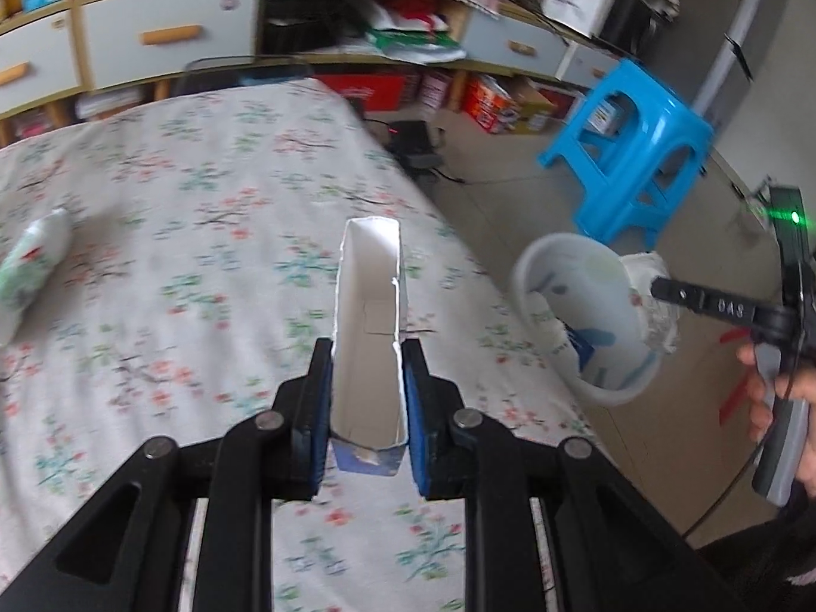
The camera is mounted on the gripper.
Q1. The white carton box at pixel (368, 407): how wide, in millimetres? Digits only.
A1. 21

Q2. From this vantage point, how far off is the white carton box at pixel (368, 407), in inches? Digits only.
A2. 3.8

